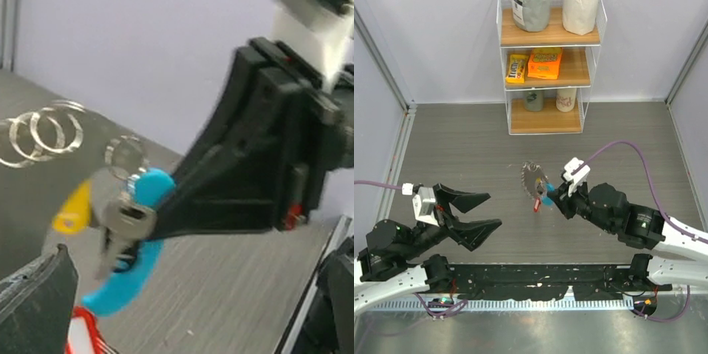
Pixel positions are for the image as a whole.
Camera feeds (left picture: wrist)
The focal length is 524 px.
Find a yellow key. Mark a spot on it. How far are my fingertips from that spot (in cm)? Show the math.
Where the fingertips would meet: at (206, 272), depth: about 14.9 cm
Yellow key: at (73, 209), depth: about 28.1 cm
Ahead = object depth - fingertip depth = 28.1 - 14.9 = 13.2 cm
Right of the fingertips: about -7.4 cm
Down from the fingertips: about -1.7 cm
Total distance = sqrt(ahead^2 + right^2 + down^2) = sqrt(13.2^2 + (-7.4)^2 + (-1.7)^2) = 15.2 cm
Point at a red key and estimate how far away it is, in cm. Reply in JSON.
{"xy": [85, 345], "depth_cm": 32.8}
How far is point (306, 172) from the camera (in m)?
0.295
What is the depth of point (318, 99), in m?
0.263
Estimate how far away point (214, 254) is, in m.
0.733
